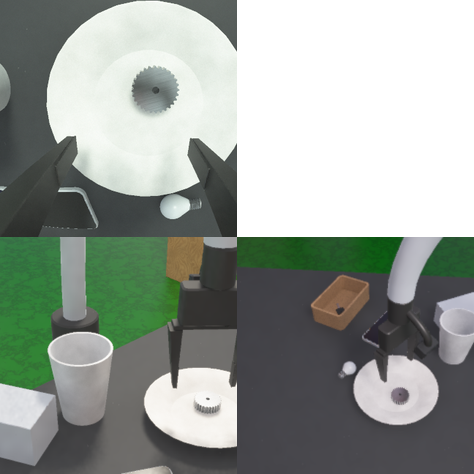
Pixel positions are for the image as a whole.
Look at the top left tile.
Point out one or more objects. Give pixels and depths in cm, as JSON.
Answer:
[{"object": "bulb", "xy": [178, 205], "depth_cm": 18.2}, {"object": "phone", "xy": [68, 209], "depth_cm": 22.2}, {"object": "plate", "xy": [110, 110], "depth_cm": 17.5}, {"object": "gear", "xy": [159, 96], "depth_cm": 15.4}]

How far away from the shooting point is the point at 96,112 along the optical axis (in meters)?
0.177

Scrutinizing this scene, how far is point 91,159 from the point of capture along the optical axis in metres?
0.183

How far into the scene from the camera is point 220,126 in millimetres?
160

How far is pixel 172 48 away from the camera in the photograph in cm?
14.8

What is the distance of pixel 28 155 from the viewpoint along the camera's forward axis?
209 millimetres

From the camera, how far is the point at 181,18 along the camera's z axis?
12.8cm

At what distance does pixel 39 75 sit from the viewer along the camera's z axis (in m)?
0.175
